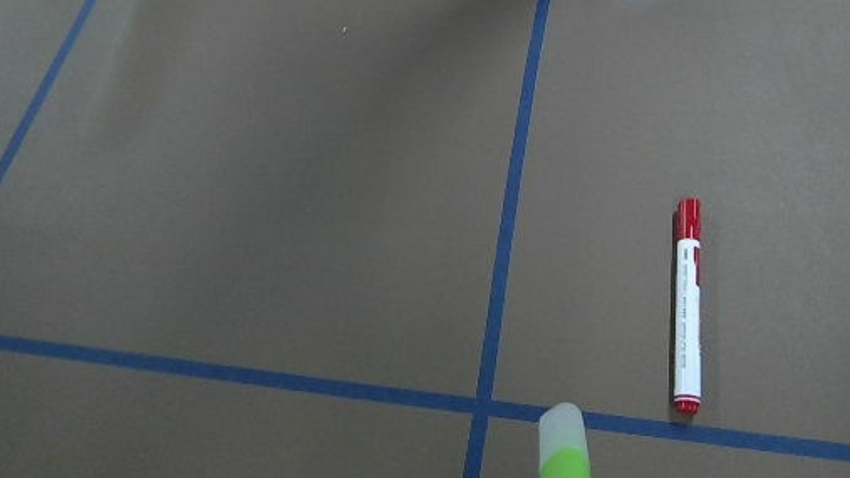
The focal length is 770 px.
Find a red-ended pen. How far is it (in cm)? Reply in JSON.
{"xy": [688, 217], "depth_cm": 52.8}
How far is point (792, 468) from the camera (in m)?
0.456
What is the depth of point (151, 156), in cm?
59.6
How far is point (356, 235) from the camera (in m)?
0.551
